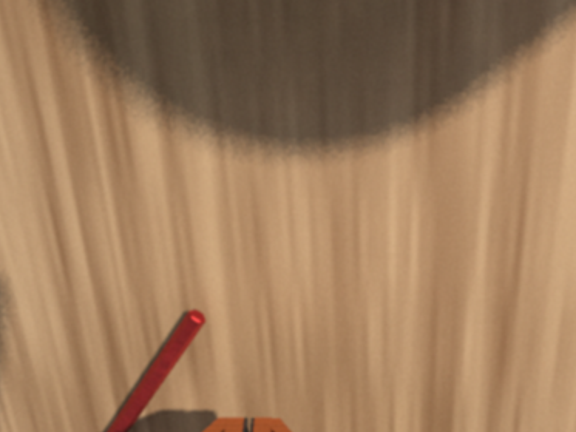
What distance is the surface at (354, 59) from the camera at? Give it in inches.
4.1in
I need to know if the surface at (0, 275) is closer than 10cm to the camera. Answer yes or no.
No
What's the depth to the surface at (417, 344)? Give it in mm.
122mm
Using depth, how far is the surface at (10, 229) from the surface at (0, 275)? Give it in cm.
1.1cm
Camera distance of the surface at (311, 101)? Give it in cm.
10.8cm
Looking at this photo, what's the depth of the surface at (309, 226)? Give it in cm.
11.6cm
